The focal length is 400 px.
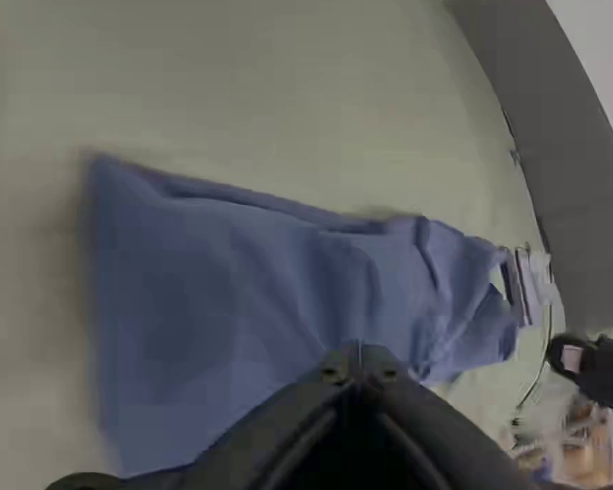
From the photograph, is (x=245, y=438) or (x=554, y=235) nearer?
(x=245, y=438)

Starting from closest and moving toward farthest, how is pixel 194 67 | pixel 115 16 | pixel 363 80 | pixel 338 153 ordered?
pixel 115 16
pixel 194 67
pixel 338 153
pixel 363 80

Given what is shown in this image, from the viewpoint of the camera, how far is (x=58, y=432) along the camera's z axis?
12.1 centimetres

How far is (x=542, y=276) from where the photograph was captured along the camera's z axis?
0.772 m

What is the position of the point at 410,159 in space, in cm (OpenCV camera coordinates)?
(11.6, -9.5, 42.1)

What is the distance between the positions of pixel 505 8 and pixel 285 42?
1.037 metres

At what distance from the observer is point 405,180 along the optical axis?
1.299 feet

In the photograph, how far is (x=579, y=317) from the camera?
0.803 m

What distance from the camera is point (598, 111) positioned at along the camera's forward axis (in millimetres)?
775

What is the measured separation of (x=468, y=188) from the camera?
0.548 metres

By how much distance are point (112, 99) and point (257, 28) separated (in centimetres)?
15.4

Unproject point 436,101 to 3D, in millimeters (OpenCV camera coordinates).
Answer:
(198, -220, 556)

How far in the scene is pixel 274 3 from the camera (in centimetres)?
30.3

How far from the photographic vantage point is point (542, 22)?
86.4 centimetres

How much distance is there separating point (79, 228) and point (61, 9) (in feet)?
0.376

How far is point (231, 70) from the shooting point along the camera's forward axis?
0.243m

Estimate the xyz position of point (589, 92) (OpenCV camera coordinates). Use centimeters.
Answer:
(73.5, -38.1, 78.9)

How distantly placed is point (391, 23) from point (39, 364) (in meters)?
0.607

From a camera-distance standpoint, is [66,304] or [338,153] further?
[338,153]

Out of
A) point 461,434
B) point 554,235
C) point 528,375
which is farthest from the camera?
point 554,235

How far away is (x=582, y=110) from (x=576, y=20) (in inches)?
37.01

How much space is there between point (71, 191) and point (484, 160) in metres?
0.681
